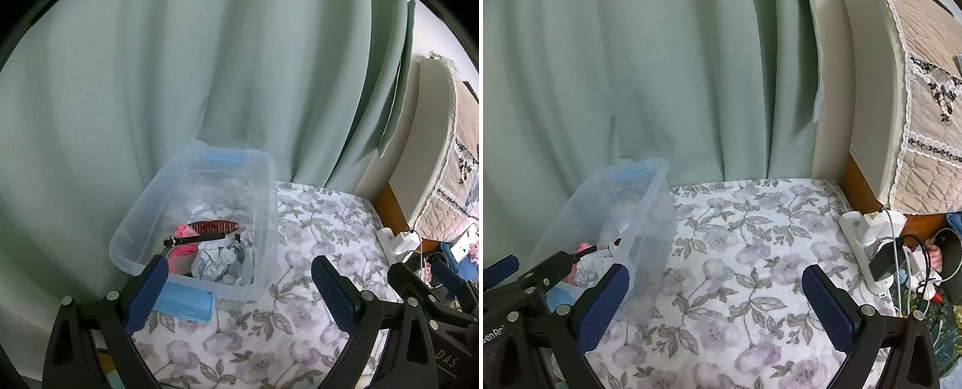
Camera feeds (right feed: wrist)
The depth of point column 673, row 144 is forty-eight centimetres.
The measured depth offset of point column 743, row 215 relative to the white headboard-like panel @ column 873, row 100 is eighteen centimetres.
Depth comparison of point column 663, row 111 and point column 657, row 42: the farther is point column 663, row 111.
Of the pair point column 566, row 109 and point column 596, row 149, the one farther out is point column 596, row 149.
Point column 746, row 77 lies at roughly thirty-six centimetres from the camera.
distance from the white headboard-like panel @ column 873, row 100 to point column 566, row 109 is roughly sixty-five centimetres
